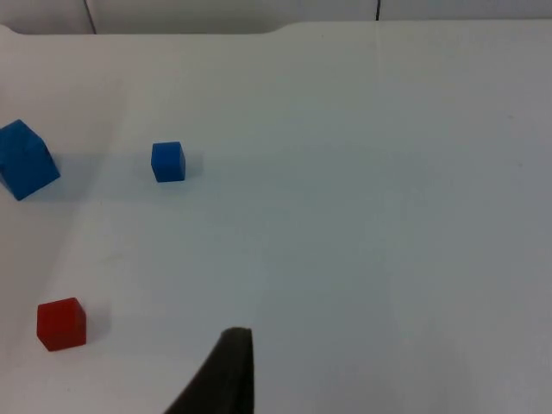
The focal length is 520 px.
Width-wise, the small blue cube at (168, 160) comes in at 34 mm.
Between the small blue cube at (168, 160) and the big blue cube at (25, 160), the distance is 136 mm.
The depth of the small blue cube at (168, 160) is 525 mm.
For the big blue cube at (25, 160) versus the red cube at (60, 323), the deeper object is the big blue cube.
